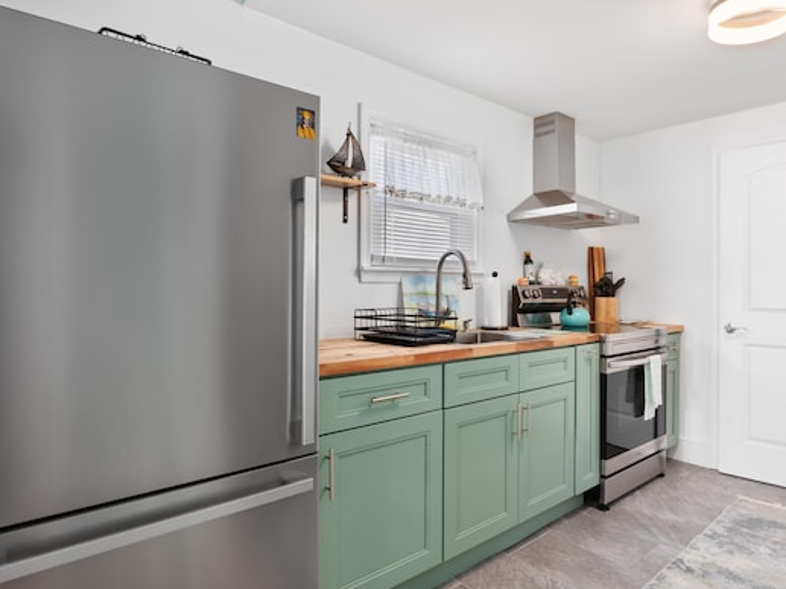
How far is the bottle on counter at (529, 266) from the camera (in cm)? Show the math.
Opposite edges: (528, 251), (530, 282)
Physical size ≈ 20.8 cm
Apparent size = √((530 - 528)² + (282 - 251)²) = 31 px
Focal length ≈ 520 px
Distance from the camera = focal length · physical size / apparent size = 520 · 20.8 / 31 = 348.9 cm
